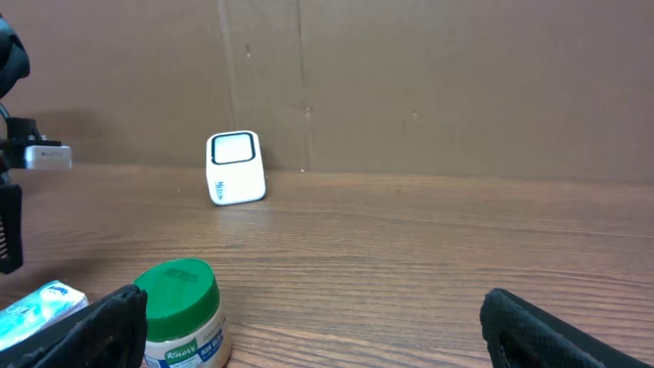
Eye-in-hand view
How far are the fingers' ends from the jar at (189, 341)? No need to be exact.
Roughly 20 cm.
Relative to the gripper, how far over to the left or right is the teal packet at (55, 301)? No need to be exact.
26 cm left to line up with the teal packet at (55, 301).
how far in front of the tool tip is the teal packet at (55, 301), along the approach
No need to be exact.
Approx. 17 cm.
